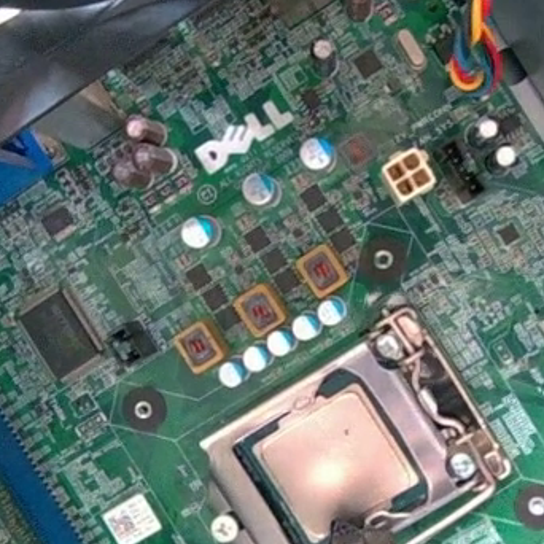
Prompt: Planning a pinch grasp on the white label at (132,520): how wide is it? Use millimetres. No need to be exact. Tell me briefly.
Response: Roughly 13 millimeters.

